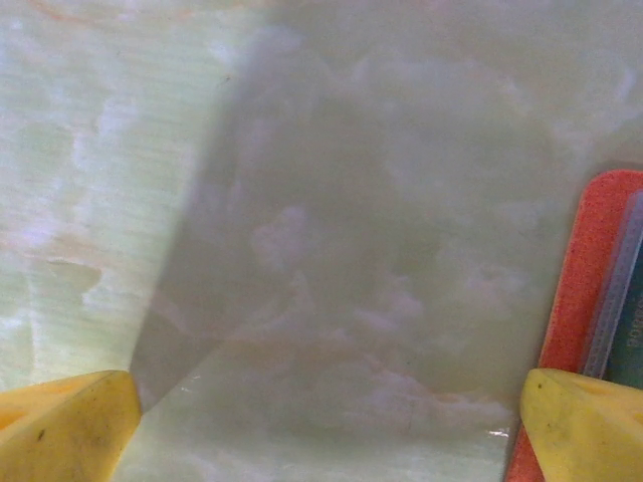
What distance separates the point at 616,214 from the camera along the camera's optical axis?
0.297 feet

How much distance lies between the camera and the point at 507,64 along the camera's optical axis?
8.6 cm

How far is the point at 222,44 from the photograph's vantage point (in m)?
0.084

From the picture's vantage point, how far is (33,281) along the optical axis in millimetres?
88

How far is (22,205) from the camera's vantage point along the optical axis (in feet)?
0.283

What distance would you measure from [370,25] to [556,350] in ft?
0.283

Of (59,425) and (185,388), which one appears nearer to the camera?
(59,425)

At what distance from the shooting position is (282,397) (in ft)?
0.309

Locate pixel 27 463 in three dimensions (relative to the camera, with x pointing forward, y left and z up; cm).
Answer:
(6.2, 4.6, -3.5)

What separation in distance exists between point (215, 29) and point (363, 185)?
4.6 centimetres

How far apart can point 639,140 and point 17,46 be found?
0.453 ft

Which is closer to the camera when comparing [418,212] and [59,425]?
[59,425]

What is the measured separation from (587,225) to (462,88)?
0.141 ft

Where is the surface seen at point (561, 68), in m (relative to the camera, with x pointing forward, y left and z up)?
(0.087, -0.053, 0.038)

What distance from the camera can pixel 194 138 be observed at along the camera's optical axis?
86 mm

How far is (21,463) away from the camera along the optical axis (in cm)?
6.0

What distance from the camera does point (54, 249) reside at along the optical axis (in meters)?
0.088

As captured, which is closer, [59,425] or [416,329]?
[59,425]

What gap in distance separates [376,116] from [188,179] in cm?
4.4

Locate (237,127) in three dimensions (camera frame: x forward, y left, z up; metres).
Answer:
(0.086, 0.018, 0.025)

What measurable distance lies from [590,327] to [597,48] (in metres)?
0.064
